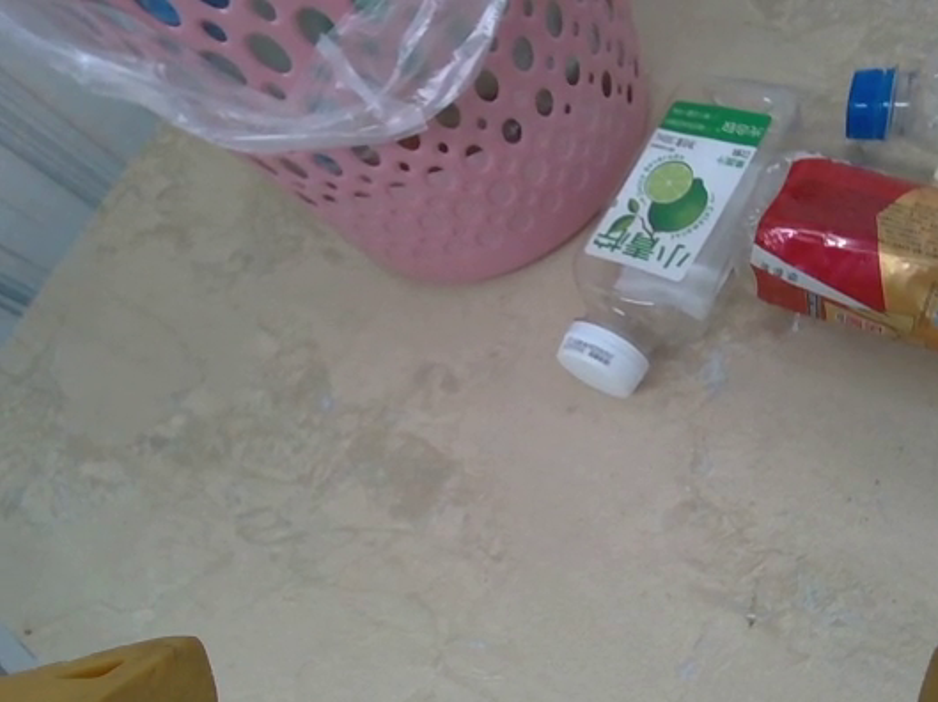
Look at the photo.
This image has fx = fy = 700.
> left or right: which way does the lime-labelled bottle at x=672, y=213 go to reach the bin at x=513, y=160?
left
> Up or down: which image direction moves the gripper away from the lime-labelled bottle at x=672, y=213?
down
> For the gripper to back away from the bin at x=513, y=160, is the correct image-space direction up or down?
down
